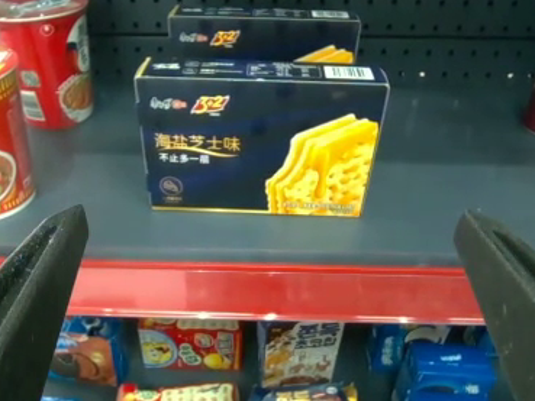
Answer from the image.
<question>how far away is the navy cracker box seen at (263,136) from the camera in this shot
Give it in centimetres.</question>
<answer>~30.4 cm</answer>
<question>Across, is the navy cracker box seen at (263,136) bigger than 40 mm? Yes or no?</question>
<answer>yes</answer>
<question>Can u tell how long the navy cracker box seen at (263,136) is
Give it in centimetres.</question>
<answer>~15.2 cm</answer>
